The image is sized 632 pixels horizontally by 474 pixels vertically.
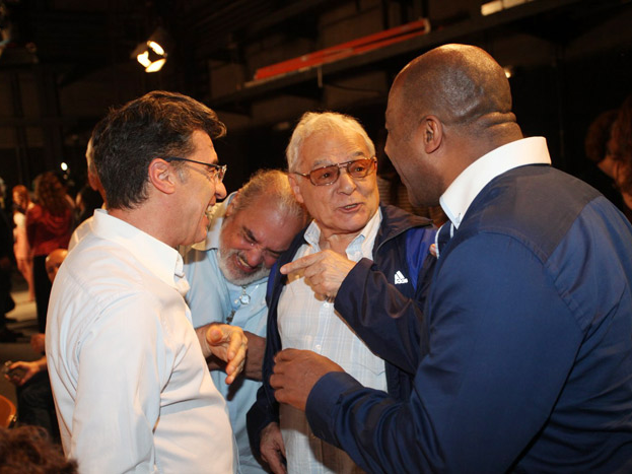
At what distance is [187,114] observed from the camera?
1414mm

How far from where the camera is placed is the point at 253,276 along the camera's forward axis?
2176 mm

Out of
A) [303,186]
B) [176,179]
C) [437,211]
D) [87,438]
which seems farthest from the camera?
[437,211]

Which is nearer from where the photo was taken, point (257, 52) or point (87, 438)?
point (87, 438)

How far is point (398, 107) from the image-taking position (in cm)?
125

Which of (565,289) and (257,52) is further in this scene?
(257,52)

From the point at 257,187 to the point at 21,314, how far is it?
7324mm

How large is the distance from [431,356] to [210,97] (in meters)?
6.96

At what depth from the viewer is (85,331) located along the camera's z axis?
1098mm

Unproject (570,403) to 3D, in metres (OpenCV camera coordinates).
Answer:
(0.47, 0.31, 0.97)

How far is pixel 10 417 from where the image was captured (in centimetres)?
222

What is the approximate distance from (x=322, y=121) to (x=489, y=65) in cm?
88

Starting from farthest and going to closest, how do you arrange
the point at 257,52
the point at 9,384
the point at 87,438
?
the point at 257,52, the point at 9,384, the point at 87,438

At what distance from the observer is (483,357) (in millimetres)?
861

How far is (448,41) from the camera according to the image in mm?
3531

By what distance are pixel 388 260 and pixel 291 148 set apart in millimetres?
662

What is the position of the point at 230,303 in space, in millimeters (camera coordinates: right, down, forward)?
(-364, 286, 2232)

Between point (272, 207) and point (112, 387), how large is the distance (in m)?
1.22

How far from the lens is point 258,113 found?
6835 millimetres

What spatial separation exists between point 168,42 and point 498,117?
196 inches

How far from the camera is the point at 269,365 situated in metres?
1.88

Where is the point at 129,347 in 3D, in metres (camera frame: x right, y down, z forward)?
(-0.39, 0.23, 1.08)

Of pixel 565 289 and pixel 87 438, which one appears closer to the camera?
pixel 565 289
